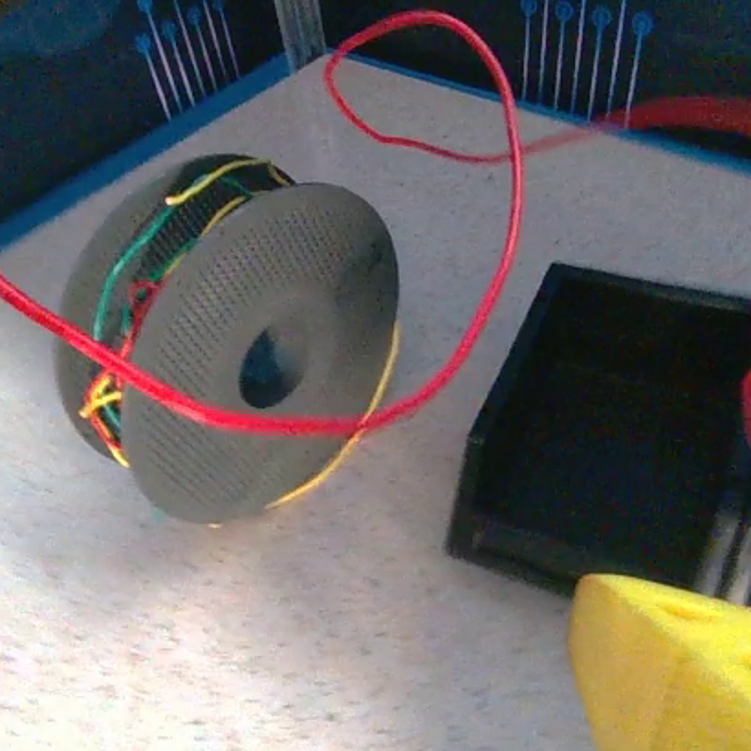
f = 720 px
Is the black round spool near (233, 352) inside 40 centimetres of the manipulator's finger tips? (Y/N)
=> Y
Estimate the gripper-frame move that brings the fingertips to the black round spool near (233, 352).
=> left: 2.1 centimetres, down: 9.0 centimetres, forward: 25.6 centimetres
